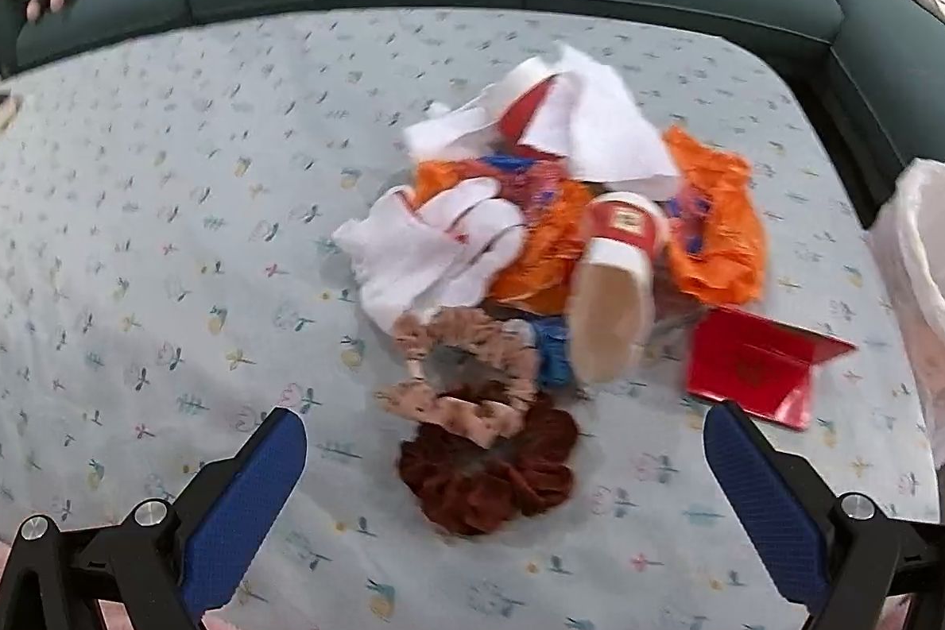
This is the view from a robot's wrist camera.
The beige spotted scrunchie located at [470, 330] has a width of 7.1 centimeters.
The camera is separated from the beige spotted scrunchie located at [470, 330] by 24.4 centimeters.
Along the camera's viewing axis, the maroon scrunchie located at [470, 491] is 20.6 centimeters out.
